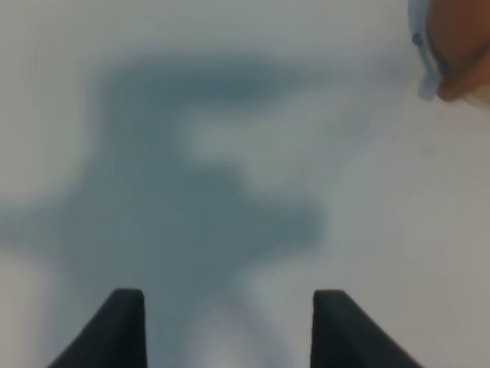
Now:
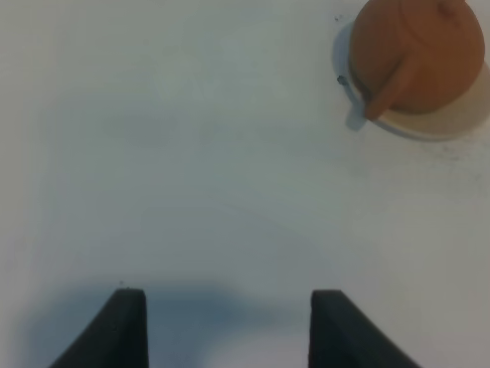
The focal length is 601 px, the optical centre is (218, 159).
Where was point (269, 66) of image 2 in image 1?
[335, 22]
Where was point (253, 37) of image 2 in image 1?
out of view
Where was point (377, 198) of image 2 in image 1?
[447, 187]
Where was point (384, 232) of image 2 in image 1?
[452, 227]
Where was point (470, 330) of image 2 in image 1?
out of view
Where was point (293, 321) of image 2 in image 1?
hidden
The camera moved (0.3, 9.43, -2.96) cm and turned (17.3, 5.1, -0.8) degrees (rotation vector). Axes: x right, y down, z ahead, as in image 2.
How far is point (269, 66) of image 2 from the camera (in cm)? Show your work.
Same point in image 1: (335, 22)
Lens distortion: small
With the camera's turn undone = (335, 22) rotated by (-17.3, -5.1, 0.8) degrees = (279, 208)
Disparity in y = 208 - 66 = 142 px
Pixels from centre = 208 - 159 = 49 px
Depth = (focal length · move down - pixels from centre · move ahead) / disparity = (601 · 9.43 - 49 · (-2.96)) / 142 = (5667.43 - (-145.04)) / 142 = 5812.47 / 142 = 40.9 cm
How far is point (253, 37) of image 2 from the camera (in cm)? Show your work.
Same point in image 1: out of view, so can't triangulate
Estimated depth ≈ 42.2 cm
